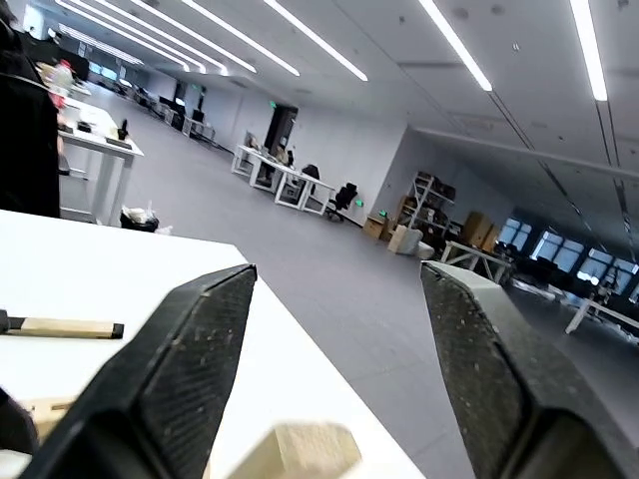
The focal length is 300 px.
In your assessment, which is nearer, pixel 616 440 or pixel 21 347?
pixel 616 440

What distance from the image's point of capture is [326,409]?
473 millimetres

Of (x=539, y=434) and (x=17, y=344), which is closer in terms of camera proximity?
(x=539, y=434)

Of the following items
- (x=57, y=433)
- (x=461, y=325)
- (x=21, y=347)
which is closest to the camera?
(x=57, y=433)

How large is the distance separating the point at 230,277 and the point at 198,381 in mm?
28

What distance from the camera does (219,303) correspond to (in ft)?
0.25

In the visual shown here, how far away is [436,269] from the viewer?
8.8 centimetres

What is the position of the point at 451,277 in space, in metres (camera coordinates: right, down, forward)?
(0.031, 0.006, 0.079)

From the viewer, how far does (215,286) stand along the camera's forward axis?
7.6 cm

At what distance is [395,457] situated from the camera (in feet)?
1.43

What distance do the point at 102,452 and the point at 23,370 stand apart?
0.46 metres

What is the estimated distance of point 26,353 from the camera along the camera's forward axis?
0.37 metres

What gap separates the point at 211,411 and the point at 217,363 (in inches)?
0.41

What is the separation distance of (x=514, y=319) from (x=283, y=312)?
25.92 inches

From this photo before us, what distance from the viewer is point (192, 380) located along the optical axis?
0.206ft

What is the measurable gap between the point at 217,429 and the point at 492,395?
0.208 ft

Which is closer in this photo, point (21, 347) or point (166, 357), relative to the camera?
point (166, 357)

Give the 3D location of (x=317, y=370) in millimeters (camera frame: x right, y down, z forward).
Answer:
(-25, 211, 550)

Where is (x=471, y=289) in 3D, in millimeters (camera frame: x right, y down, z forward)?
(33, 8, 71)

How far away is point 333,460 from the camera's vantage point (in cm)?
19.9

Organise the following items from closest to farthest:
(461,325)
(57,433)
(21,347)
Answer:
(57,433) < (461,325) < (21,347)

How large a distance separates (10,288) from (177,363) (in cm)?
61.1

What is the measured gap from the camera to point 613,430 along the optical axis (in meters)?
0.05
